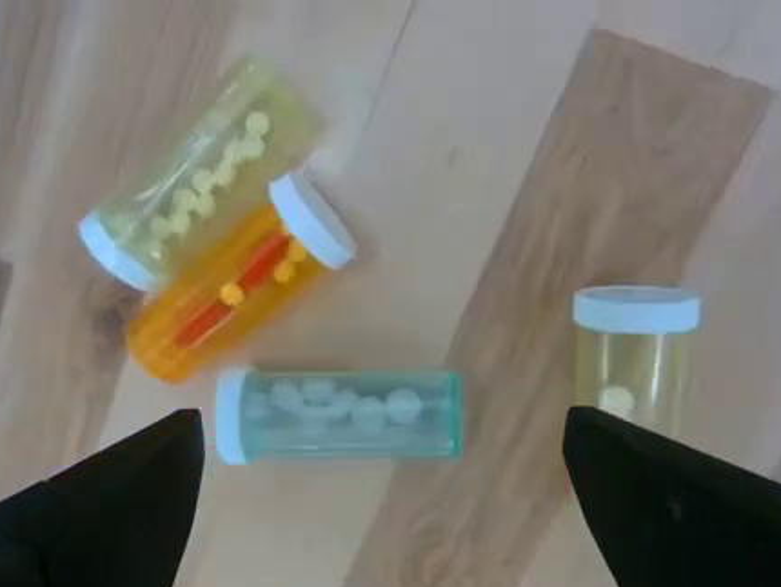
Which object is closer to the gripper's fingertips in 3D space, the yellow bottle near 193,177 or the pale green bottle near 340,417? Format: JSON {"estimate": "pale green bottle"}
are the fingers sitting to the right of the orange bottle near 237,297? Format: JSON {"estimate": true}
If the robot picked up the yellow bottle near 193,177, which way would it have to carry it in the image to reach the orange bottle near 237,297, down or up? Format: JSON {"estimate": "down"}
